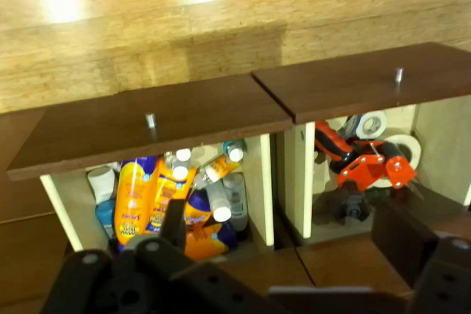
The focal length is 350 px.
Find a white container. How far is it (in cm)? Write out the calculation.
Location: (234, 183)
Edge pixels: (232, 173), (242, 231)
Size in pixels = sqrt((242 - 232)^2 + (231 - 173)^2) = 59 px
Physical size: about 11.1 cm
Distance = focal length * physical size / size in pixels = 350 * 11.1 / 59 = 65.8 cm
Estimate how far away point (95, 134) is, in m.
0.472
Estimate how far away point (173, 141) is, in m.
0.428
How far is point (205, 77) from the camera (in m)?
1.365
